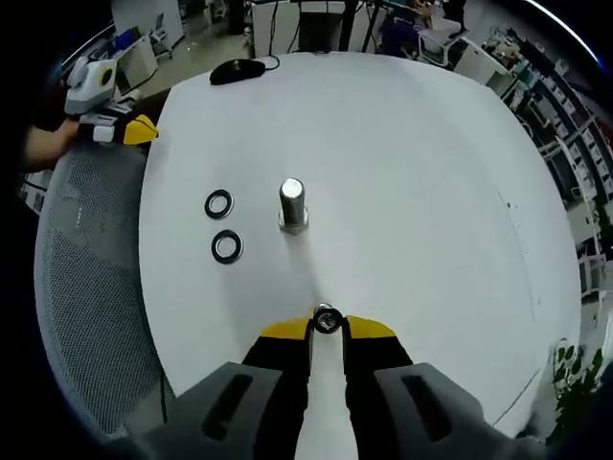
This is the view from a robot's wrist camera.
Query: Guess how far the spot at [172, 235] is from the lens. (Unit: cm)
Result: 19.4
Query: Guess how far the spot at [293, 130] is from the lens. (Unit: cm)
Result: 25.3
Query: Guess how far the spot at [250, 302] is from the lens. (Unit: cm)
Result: 18.1
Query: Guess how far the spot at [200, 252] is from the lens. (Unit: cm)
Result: 19.1
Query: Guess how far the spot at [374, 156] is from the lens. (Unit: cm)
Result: 25.0
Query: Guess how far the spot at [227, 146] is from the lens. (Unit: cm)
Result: 23.7
